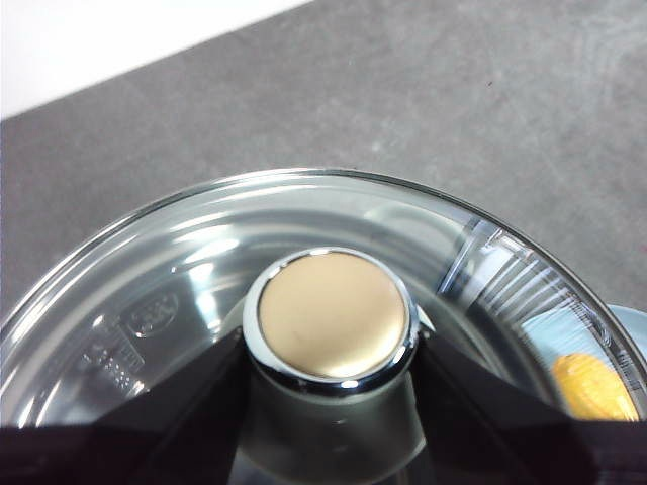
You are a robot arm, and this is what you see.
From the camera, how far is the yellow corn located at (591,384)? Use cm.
approximately 16.4 cm
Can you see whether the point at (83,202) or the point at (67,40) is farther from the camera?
the point at (67,40)
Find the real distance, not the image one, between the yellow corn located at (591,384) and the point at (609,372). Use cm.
approximately 0.8 cm
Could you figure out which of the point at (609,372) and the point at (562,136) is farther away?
the point at (562,136)
